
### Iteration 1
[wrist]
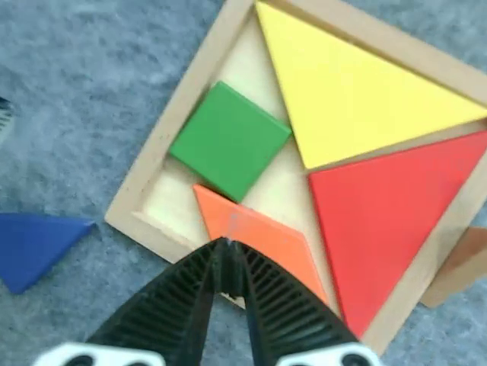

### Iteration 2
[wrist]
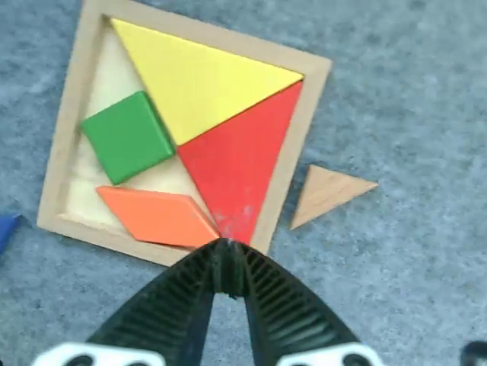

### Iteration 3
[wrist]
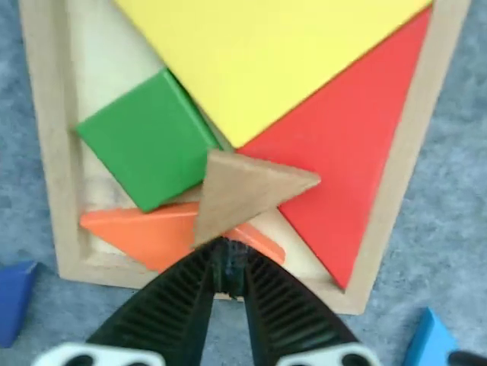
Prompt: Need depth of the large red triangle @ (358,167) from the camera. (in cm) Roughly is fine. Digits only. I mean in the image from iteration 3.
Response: 11

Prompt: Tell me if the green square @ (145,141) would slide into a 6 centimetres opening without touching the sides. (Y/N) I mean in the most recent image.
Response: Y.

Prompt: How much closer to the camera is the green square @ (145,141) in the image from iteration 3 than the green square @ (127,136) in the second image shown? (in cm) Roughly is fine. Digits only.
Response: 6

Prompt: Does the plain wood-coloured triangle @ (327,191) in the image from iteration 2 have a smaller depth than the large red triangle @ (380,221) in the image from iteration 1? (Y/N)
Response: N.

